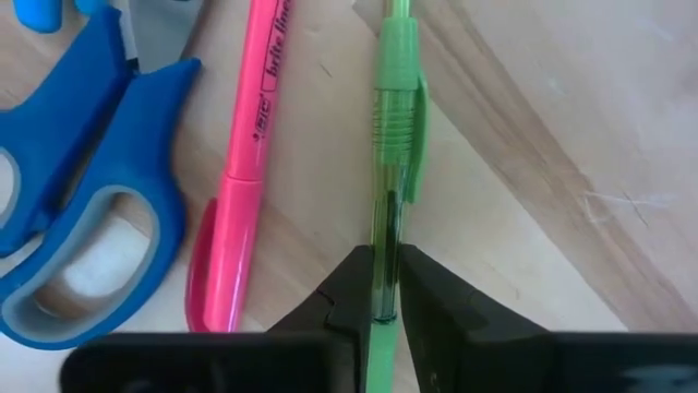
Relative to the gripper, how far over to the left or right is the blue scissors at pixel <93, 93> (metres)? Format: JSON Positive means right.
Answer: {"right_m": -0.074}
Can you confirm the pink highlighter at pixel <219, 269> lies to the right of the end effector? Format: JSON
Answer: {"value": false}
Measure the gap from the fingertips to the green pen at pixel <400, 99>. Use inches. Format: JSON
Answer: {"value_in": 1.9}
